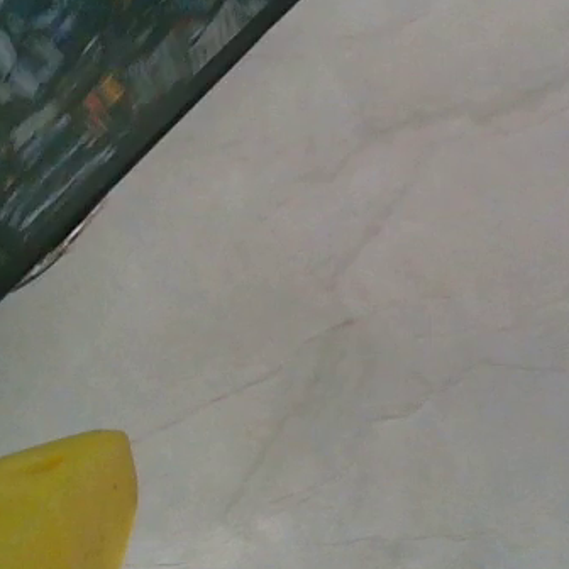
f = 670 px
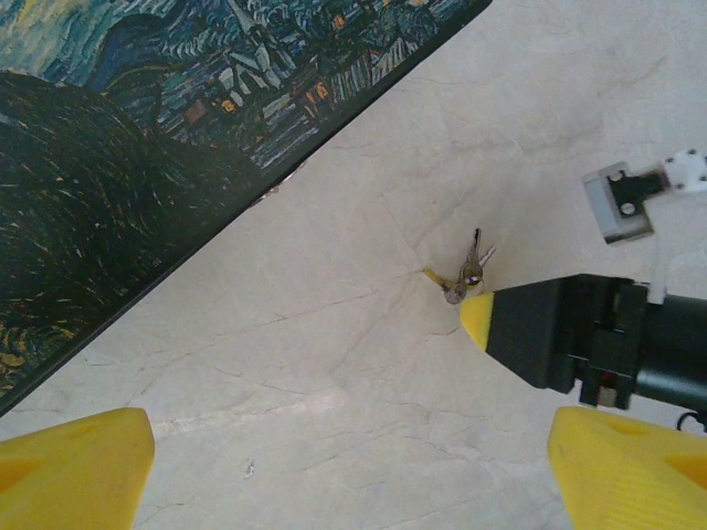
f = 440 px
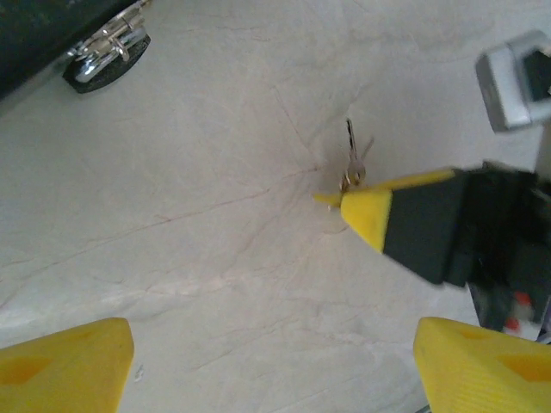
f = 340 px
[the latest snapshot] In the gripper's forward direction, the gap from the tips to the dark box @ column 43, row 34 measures 5 mm.
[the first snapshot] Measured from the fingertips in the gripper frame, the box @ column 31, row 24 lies 65 mm to the left, 49 mm up and 64 mm forward.
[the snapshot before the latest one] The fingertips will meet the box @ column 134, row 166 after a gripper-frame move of 61 mm to the left, 44 mm up and 55 mm forward.
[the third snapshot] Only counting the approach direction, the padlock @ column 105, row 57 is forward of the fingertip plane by 37 mm.
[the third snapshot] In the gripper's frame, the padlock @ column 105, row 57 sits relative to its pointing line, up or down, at 69 mm up.
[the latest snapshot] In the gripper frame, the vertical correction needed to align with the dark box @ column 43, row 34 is 74 mm up.
